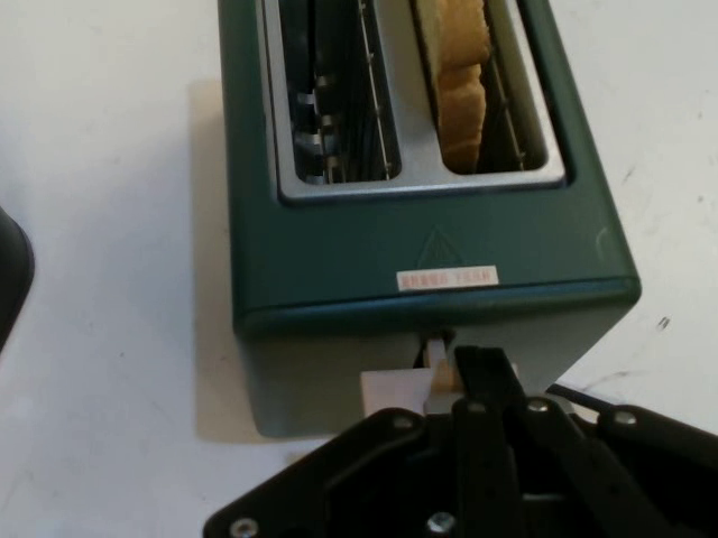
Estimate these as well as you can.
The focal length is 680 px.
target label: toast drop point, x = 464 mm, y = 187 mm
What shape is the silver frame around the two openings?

It is a rectangle with rounded corners.

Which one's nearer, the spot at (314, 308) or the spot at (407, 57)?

The spot at (314, 308).

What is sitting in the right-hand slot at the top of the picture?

A slice of bread

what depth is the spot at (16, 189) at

0.387 m.

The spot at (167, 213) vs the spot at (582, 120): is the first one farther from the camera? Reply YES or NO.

YES.

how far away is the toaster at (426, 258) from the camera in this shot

0.203 m.

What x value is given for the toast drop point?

464 mm

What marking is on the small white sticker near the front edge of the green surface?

Red printed characters

